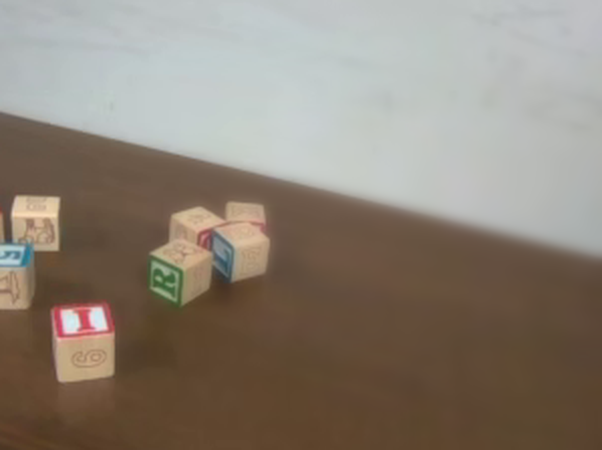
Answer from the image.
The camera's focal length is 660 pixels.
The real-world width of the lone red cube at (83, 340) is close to 3.0 centimetres.
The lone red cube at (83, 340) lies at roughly 34.2 centimetres from the camera.
